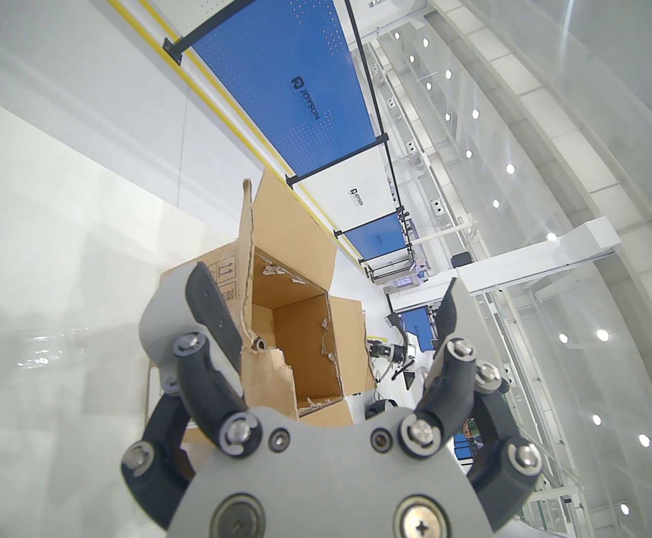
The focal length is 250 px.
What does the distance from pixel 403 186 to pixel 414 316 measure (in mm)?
4367

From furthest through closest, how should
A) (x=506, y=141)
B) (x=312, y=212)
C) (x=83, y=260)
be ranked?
(x=506, y=141), (x=312, y=212), (x=83, y=260)

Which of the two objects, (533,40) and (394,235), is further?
(533,40)

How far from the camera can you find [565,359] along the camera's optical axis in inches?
250.60

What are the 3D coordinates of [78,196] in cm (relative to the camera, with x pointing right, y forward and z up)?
(-33.7, 30.1, 9.5)

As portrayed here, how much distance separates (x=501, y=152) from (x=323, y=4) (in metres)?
7.965

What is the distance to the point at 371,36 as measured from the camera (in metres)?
8.104

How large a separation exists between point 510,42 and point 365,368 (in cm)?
1010.9

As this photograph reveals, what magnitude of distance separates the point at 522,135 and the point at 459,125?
81.19 inches

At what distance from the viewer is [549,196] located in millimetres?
6131

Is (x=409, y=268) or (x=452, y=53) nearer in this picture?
(x=409, y=268)

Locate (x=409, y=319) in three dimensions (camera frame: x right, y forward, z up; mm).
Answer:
(2130, 6675, -1380)

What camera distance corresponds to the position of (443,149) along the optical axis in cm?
820.7

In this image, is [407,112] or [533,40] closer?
[533,40]

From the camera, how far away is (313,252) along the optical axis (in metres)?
0.510

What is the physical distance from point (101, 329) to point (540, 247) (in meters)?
7.757

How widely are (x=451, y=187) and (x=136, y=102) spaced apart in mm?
8490

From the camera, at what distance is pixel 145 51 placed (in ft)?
4.238

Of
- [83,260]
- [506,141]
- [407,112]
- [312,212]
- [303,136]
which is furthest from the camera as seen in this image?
[407,112]

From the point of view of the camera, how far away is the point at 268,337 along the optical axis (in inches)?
23.12

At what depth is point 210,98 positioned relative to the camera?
1.770m

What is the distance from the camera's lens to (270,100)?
6.163ft

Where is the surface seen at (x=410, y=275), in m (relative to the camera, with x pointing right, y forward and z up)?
(1.938, 6.008, -0.171)
